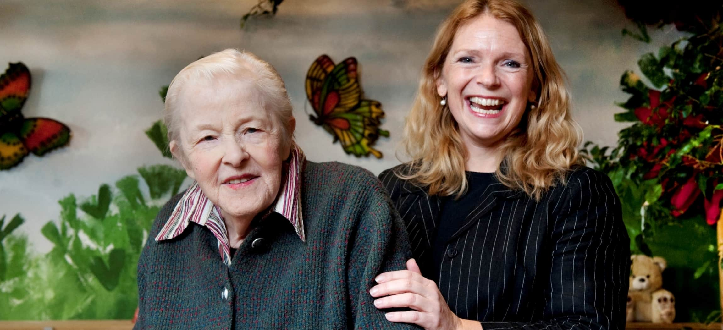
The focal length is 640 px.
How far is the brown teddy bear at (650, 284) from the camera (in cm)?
320.9
